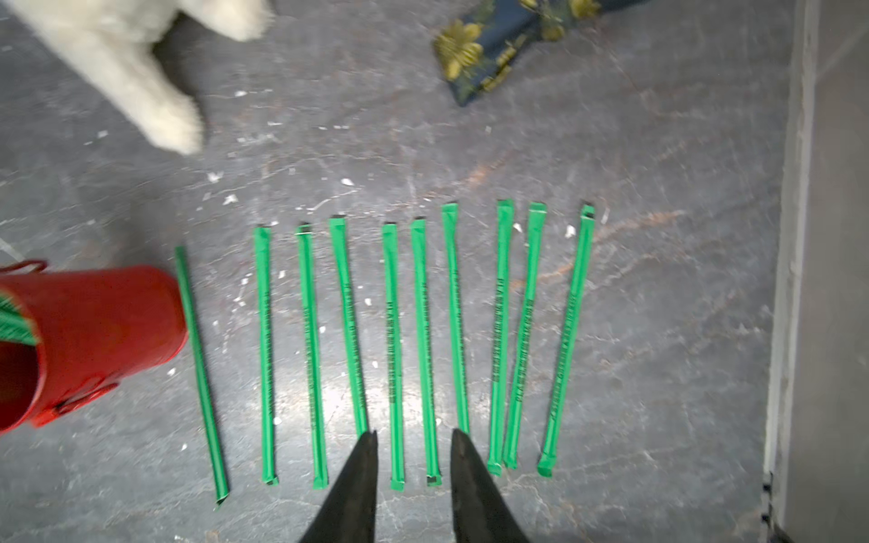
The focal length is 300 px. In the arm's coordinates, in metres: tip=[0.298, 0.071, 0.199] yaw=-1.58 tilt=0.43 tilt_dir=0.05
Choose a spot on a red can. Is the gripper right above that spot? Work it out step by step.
Red can: at (107, 317)
Where the gripper would land: (426, 322)
Gap right in the picture ≈ -0.238 m
Gap up in the picture ≈ 0.013 m
Picture right, in the arm's axes = (cos(yaw), sin(yaw)) = (cos(-1.58), sin(-1.58)) = (-0.009, -1.000)
Picture up, in the arm's axes = (-sin(yaw), cos(yaw)) = (1.000, -0.009)
Move = gap right × picture right + gap up × picture up = -0.238 × (-0.009, -1.000) + 0.013 × (1.000, -0.009) = (0.015, 0.238) m
New position = tip + move = (0.298, 0.071) + (0.015, 0.238) = (0.313, 0.309) m
Length of the move = √(0.015² + 0.238²) = 0.238 m
Lined up (within 0.02 m)? 0.238 ≥ 0.02, so no
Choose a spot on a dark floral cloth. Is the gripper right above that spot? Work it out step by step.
Dark floral cloth: at (478, 46)
Where the gripper would land: (426, 322)
Gap right in the picture ≈ 0.041 m
Gap up in the picture ≈ 0.215 m
Picture right, in the arm's axes = (cos(yaw), sin(yaw)) = (cos(-1.58), sin(-1.58)) = (-0.009, -1.000)
Picture up, in the arm's axes = (-sin(yaw), cos(yaw)) = (1.000, -0.009)
Move = gap right × picture right + gap up × picture up = 0.041 × (-0.009, -1.000) + 0.215 × (1.000, -0.009) = (0.215, -0.043) m
New position = tip + move = (0.298, 0.071) + (0.215, -0.043) = (0.513, 0.028) m
Length of the move = √(0.215² + (-0.043)²) = 0.219 m
Lined up (within 0.02 m)? 0.219 ≥ 0.02, so no
